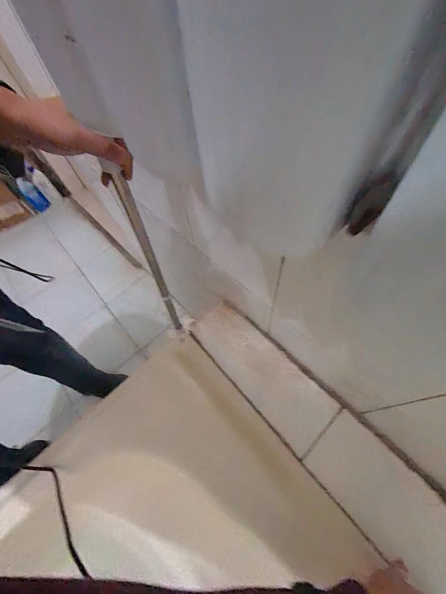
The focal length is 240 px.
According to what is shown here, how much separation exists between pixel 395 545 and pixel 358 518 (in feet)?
0.15

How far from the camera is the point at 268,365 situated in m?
0.45

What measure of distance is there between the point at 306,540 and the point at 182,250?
54.4 centimetres

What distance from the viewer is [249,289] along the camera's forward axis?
411 mm

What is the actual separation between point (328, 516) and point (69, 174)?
170.7 cm

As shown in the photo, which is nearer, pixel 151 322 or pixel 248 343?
pixel 248 343

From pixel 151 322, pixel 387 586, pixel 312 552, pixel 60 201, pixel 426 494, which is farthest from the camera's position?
pixel 60 201

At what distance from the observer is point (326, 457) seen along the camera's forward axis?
0.37m

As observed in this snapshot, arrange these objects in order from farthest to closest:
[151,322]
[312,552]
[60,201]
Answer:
[60,201] > [151,322] > [312,552]

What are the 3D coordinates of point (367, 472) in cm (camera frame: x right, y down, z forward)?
(21.8, 26.4, 35.9)

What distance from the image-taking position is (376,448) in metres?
0.37

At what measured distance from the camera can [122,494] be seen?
1.104ft

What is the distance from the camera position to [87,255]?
4.054 ft

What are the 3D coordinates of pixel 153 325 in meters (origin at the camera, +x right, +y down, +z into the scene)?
(-0.313, 0.129, 1.081)

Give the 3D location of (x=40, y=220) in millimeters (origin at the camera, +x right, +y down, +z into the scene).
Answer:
(-980, -414, 1278)

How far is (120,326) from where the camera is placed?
1.07m

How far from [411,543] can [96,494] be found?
0.43 meters

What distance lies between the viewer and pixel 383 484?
1.150ft

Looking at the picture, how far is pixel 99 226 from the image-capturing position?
1.38 meters

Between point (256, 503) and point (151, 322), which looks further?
point (151, 322)

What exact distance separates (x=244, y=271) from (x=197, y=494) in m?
0.34

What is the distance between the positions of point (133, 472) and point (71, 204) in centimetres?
149.8

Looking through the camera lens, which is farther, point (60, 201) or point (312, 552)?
point (60, 201)
